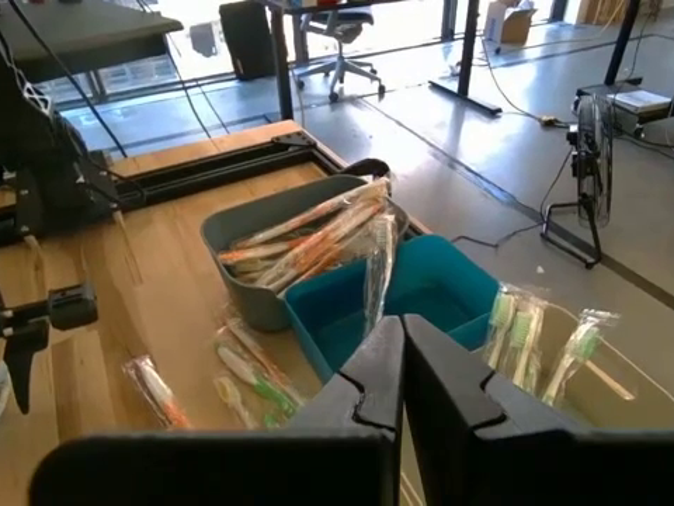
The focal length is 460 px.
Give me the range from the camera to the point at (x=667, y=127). 266.4 cm or so.
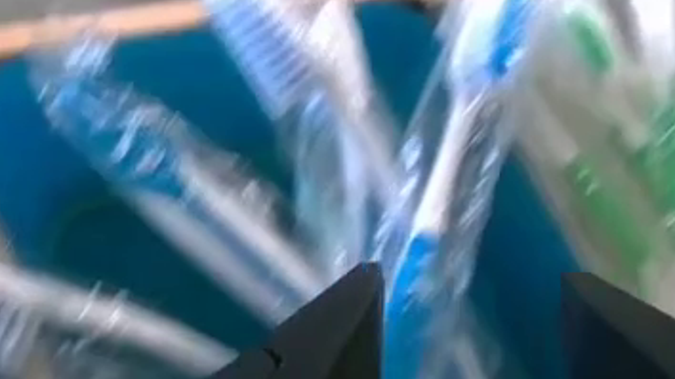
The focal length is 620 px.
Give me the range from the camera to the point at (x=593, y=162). 19.8 cm or so.
